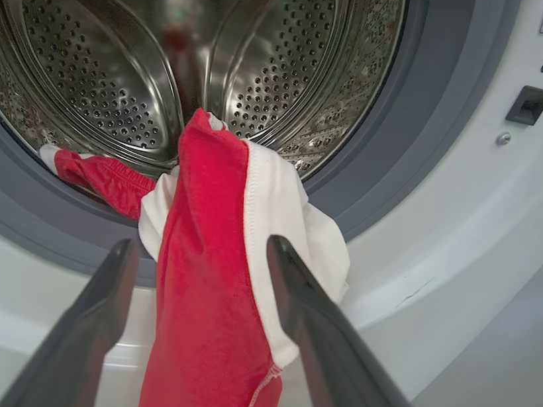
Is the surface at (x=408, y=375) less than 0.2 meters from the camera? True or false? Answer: False.
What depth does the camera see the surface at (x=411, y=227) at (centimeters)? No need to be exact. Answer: 25
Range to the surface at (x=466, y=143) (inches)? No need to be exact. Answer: 9
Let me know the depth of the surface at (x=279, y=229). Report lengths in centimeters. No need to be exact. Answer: 19
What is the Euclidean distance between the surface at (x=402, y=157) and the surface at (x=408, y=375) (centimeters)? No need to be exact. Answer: 25
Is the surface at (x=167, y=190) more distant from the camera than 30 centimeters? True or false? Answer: False.
